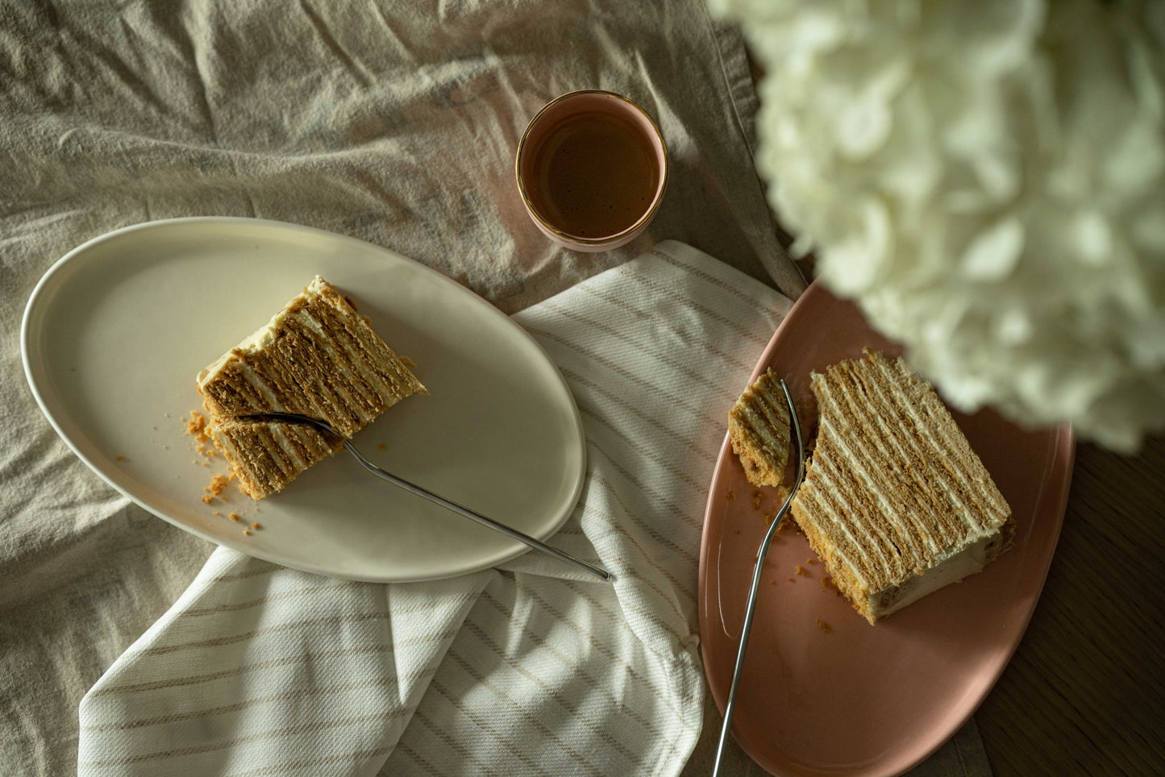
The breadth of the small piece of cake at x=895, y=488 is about 3.2 inches.
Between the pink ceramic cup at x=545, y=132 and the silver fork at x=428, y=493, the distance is 6.4 inches.
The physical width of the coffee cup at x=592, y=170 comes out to 2.6 inches.
